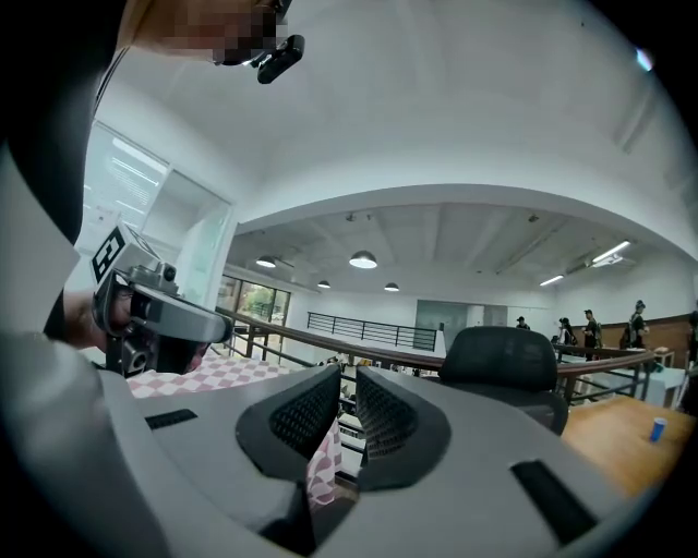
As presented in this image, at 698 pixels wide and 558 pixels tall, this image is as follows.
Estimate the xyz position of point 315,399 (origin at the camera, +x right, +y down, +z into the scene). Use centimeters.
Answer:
(-2.0, 6.6, 7.9)

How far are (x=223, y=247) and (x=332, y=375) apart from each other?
7.387ft

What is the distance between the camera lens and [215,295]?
1631mm

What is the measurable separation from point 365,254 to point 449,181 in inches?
77.01

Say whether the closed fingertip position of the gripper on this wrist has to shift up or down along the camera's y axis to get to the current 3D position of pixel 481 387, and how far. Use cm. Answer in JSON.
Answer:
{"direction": "down", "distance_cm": 24.7}

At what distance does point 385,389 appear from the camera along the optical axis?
0.074 metres

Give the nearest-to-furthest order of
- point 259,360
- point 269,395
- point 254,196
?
point 269,395 → point 259,360 → point 254,196

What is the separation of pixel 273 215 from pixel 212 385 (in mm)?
1557

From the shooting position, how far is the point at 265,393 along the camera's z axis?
0.063 m

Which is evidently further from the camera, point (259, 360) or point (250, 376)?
point (259, 360)

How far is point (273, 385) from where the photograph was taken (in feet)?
0.240

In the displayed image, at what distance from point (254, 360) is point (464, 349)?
1.180 m

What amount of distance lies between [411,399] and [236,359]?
1214mm

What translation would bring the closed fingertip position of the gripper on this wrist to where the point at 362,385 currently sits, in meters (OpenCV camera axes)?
(0.015, 0.012, -0.013)

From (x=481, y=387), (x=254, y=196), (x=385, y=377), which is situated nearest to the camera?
(x=385, y=377)

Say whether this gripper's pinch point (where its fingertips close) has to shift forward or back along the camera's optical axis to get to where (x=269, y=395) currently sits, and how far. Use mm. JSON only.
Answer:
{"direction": "back", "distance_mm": 43}

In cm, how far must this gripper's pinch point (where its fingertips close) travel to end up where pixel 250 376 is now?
92.8

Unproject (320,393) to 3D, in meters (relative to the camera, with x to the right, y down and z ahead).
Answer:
(-0.018, 0.065, 0.083)

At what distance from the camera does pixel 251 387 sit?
67 millimetres

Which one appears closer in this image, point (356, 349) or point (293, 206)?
point (356, 349)

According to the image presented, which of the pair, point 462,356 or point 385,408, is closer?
point 385,408

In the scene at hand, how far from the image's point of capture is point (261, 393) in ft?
0.206

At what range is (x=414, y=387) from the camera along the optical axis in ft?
0.233

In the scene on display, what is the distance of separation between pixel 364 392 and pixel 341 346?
1.000 metres

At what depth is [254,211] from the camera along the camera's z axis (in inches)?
66.45

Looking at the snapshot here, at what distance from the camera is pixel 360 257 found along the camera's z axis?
2740mm

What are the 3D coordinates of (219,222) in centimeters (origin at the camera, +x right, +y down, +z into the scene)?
(-169.6, -78.0, 170.6)
